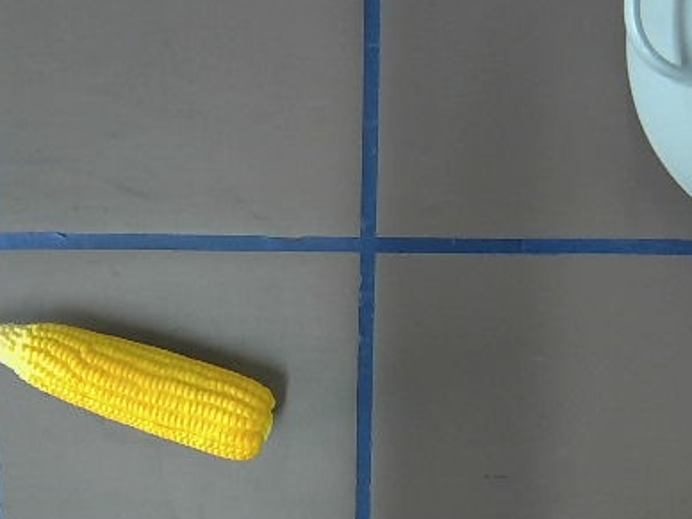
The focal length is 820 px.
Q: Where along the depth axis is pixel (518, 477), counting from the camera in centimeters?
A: 53.5 centimetres.
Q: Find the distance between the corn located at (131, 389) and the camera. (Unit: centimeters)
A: 48.2 centimetres.
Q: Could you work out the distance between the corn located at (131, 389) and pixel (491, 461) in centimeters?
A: 23.3 centimetres.
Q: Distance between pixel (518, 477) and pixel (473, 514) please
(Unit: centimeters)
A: 3.9 centimetres.
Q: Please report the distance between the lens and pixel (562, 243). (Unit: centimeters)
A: 52.0 centimetres.
